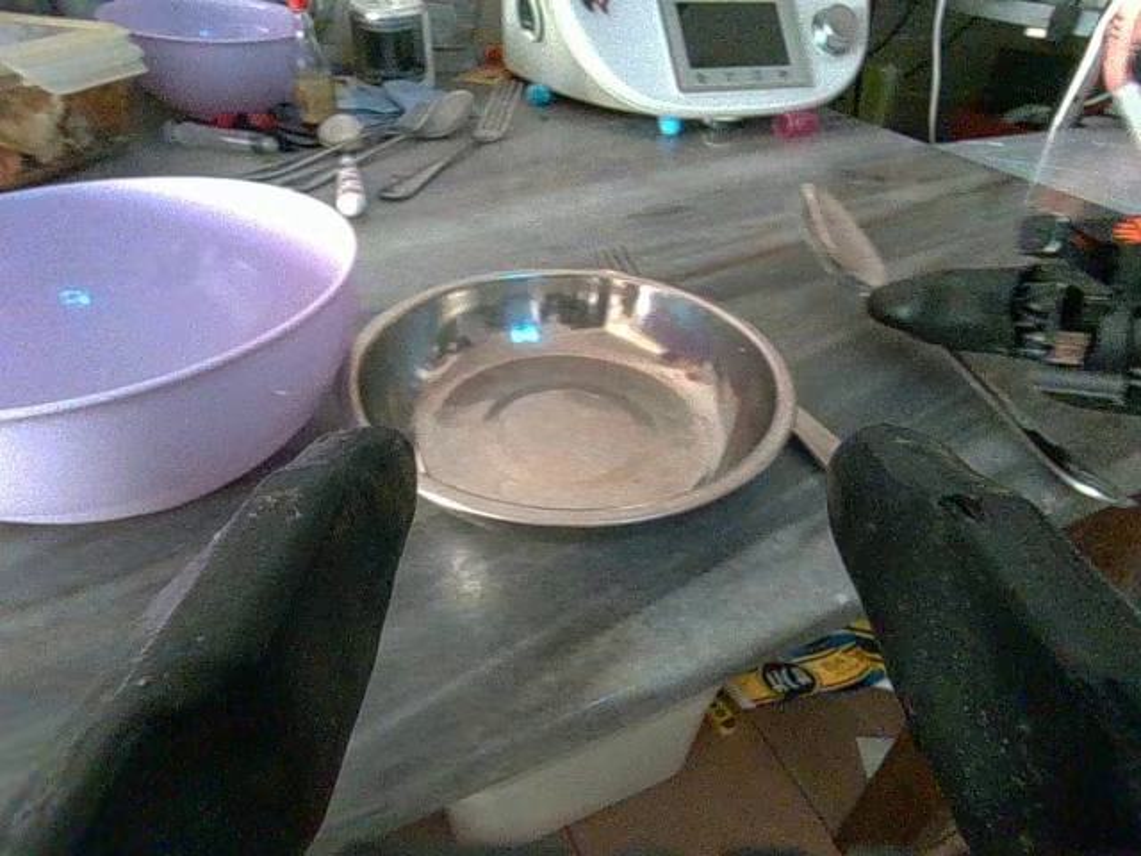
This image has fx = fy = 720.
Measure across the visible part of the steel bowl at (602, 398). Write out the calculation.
Physical size ≈ 13.6 cm
Opposite edges: (348, 398), (794, 398)
Apparent size = 794 − 348 = 446 px
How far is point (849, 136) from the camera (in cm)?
57.9
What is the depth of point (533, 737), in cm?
16.5
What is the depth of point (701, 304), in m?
0.270
